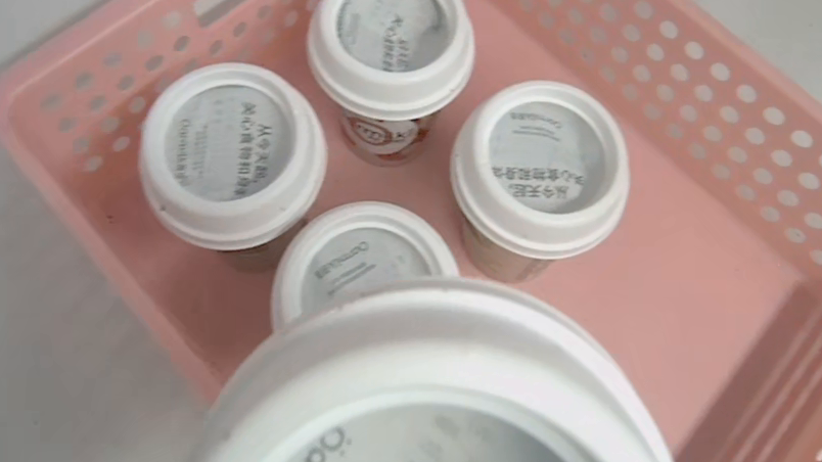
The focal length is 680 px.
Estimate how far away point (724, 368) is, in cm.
32.3
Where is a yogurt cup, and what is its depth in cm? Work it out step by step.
Location: (542, 147)
Endpoints: (520, 83), (559, 258)
Size in the image = √((559 − 520)² + (258 − 83)²) = 179 px
True size ≈ 7.2 cm
Depth = focal length × true size / size in the image = 680 × 7.2 / 179 = 27.4 cm
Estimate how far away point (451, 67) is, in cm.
30.1
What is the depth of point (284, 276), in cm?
25.2
